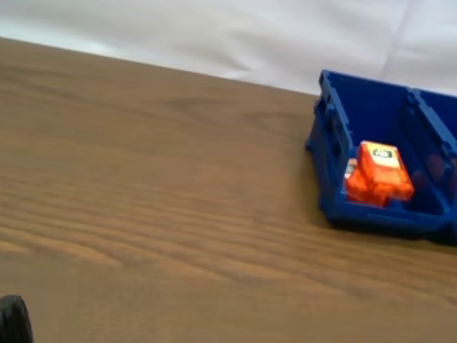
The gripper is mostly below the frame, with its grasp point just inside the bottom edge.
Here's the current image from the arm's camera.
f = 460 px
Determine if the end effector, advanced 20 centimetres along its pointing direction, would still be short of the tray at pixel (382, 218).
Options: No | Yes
Yes
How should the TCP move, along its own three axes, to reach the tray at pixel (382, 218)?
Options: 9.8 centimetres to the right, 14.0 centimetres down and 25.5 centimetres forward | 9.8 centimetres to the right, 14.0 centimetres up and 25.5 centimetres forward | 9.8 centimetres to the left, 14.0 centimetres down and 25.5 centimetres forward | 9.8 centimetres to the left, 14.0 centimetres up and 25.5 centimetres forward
9.8 centimetres to the right, 14.0 centimetres down and 25.5 centimetres forward
